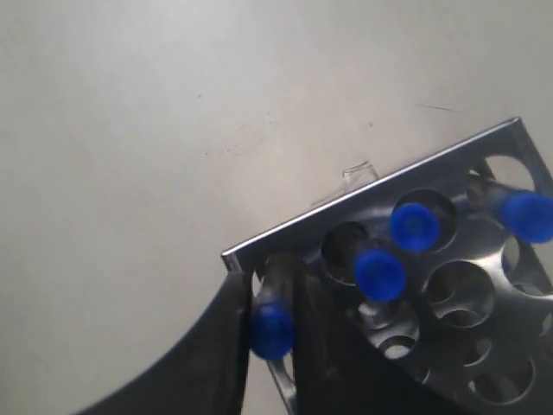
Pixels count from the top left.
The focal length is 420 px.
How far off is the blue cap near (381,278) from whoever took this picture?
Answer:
0.109 metres
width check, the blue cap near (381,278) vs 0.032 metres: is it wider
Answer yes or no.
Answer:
no
